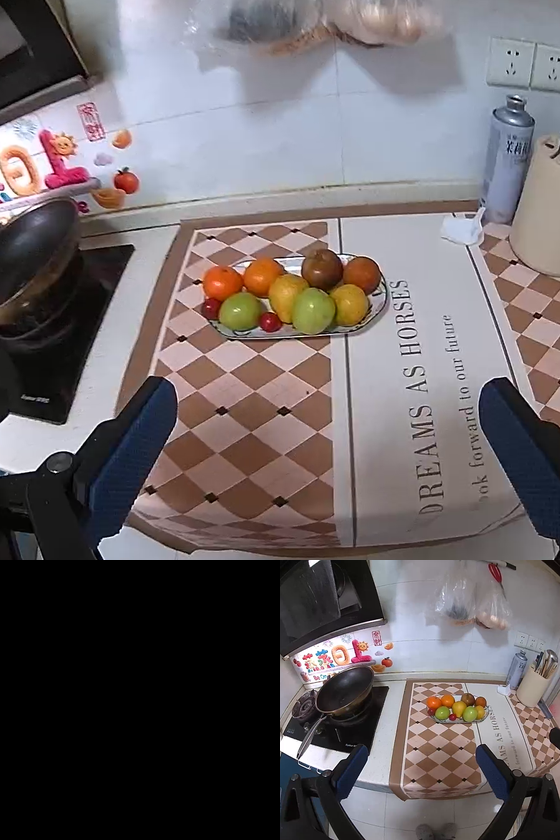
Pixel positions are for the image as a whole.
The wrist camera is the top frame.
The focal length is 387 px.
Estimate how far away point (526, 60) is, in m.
0.540
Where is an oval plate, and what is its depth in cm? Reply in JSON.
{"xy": [375, 314], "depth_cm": 54.0}
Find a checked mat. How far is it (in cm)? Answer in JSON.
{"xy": [267, 386], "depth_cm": 49.9}
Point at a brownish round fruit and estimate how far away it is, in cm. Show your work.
Location: (322, 268)
Edge pixels: (307, 281), (339, 258)
Apparent size = √((339 - 307)² + (281 - 258)²) = 39 px
Physical size ≈ 5.9 cm
Depth = focal length · physical size / apparent size = 387 · 5.9 / 39 = 58.5 cm
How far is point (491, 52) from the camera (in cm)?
54.1
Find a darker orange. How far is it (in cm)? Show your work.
Location: (362, 274)
Edge pixels: (344, 266), (380, 281)
Apparent size = √((380 - 344)² + (281 - 266)²) = 39 px
Physical size ≈ 5.6 cm
Depth = focal length · physical size / apparent size = 387 · 5.6 / 39 = 55.6 cm
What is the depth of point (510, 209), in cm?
67.6
